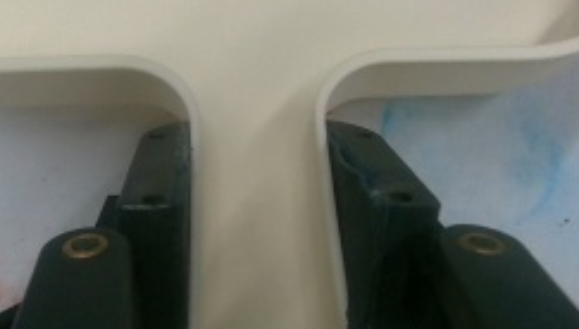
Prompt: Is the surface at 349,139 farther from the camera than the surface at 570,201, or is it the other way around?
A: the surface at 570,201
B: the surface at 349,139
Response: A

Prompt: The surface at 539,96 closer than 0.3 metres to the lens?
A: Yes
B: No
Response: A

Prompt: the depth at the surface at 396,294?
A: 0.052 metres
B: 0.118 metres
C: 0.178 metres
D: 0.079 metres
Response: D

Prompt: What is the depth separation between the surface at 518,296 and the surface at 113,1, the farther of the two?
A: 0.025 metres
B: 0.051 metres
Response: B

